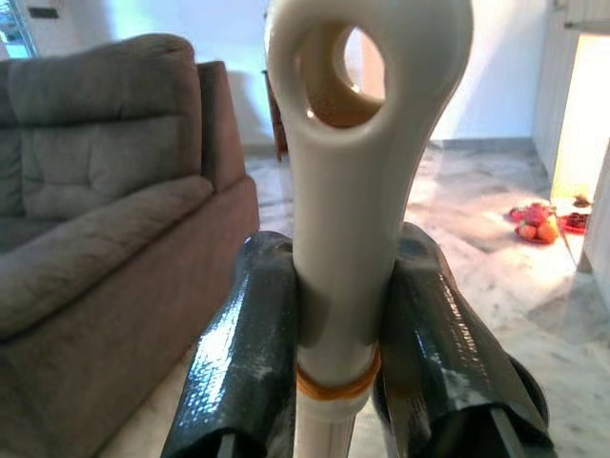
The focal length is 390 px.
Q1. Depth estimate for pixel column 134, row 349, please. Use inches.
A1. Roughly 38.6 inches from the viewpoint.

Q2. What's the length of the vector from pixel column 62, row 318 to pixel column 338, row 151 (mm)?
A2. That's roughly 975 millimetres.

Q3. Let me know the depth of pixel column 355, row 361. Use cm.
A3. Depth: 8.8 centimetres.

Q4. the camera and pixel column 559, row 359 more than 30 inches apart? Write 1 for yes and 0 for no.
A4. 1

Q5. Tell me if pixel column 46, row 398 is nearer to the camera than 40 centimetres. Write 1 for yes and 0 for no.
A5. 0

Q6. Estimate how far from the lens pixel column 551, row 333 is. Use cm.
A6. It's about 120.5 centimetres away.

